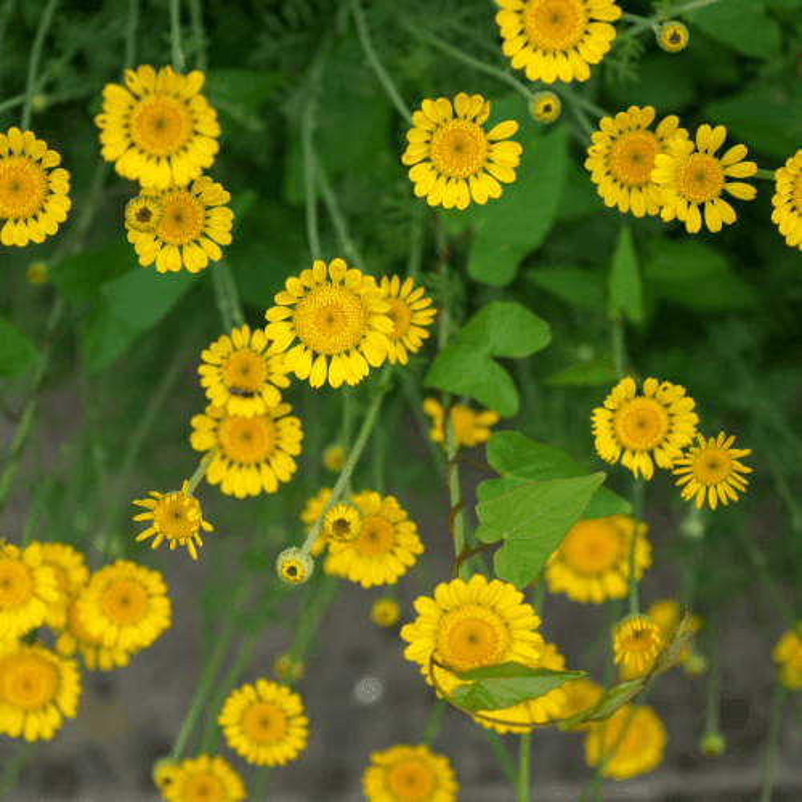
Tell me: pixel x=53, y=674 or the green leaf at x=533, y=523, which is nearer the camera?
The green leaf at x=533, y=523
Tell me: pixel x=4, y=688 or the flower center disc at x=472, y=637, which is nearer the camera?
The flower center disc at x=472, y=637
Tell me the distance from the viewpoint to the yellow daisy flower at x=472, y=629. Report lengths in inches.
10.4 inches
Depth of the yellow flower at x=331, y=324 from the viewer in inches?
10.4 inches
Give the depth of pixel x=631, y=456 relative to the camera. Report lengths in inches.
10.9 inches
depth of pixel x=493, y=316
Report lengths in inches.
11.5 inches
